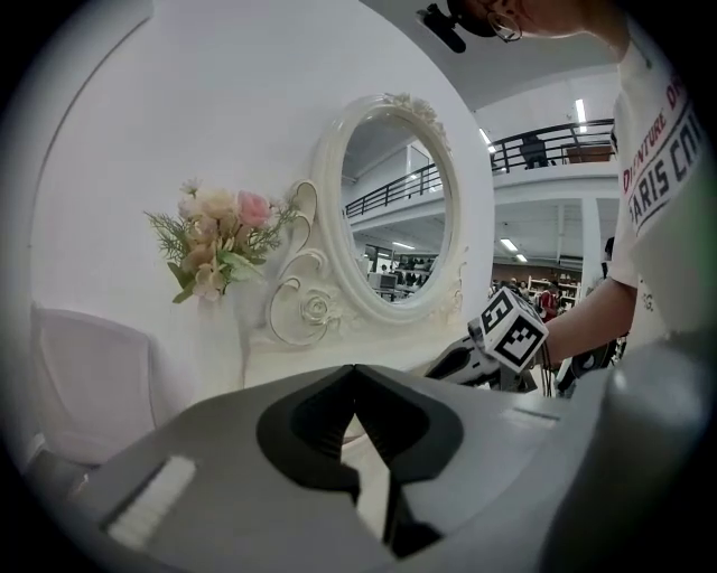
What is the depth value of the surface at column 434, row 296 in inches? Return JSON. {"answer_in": 20.2}
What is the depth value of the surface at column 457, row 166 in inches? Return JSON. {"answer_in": 19.8}
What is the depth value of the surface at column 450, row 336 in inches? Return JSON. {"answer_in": 20.3}
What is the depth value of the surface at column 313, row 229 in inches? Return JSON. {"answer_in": 11.6}
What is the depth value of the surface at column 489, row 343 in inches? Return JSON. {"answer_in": 6.6}
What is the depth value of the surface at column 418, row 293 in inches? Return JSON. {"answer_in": 20.8}
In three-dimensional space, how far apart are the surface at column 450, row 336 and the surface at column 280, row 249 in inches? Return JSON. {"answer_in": 22.1}
